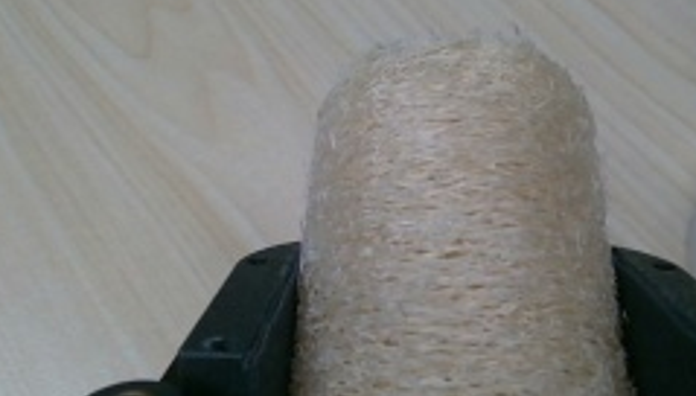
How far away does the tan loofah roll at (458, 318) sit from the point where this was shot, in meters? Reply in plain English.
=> Along the camera's viewing axis, the tan loofah roll at (458, 318) is 0.06 m out.
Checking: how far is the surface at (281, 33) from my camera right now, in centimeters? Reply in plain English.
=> The distance between the lens and the surface at (281, 33) is 22 cm.
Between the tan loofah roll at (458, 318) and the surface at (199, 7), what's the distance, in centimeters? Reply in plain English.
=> As the crow flies, the tan loofah roll at (458, 318) to the surface at (199, 7) is 19 cm.
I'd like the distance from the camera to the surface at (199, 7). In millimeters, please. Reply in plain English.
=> The z-distance from the camera to the surface at (199, 7) is 224 mm.
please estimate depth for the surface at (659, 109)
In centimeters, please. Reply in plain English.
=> The camera sees the surface at (659, 109) at a depth of 19 cm.
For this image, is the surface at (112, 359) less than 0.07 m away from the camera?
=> Nope.
